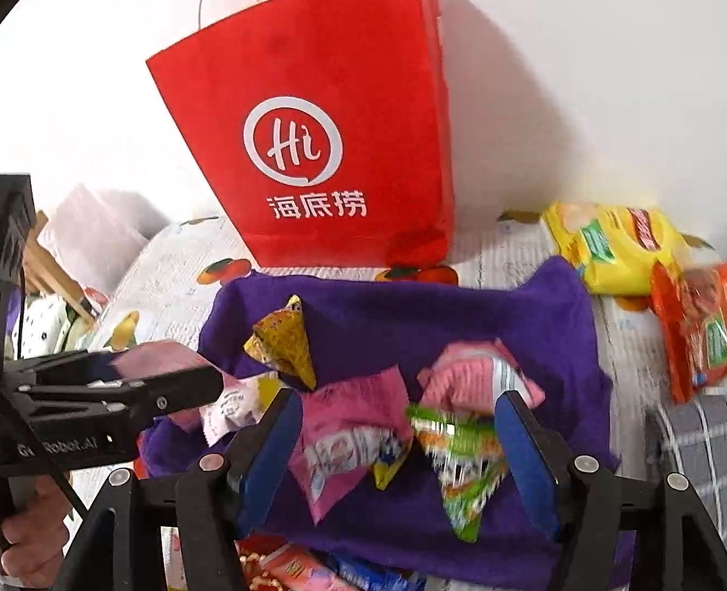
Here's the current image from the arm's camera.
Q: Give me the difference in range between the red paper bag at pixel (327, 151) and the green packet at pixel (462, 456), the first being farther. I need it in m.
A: Roughly 0.085 metres.
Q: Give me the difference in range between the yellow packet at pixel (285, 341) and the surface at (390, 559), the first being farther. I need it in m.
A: Roughly 0.109 metres.
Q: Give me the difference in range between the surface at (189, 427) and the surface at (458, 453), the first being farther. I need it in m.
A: Roughly 0.087 metres.
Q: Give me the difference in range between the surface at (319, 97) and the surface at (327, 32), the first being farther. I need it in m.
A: Roughly 0.040 metres.
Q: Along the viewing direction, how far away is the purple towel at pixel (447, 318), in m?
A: Roughly 0.274 metres.
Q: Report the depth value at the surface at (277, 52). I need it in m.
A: Roughly 0.181 metres.
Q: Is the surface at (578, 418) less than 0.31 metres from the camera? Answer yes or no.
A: Yes.
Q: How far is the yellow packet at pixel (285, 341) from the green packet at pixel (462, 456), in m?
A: Roughly 0.158 metres.
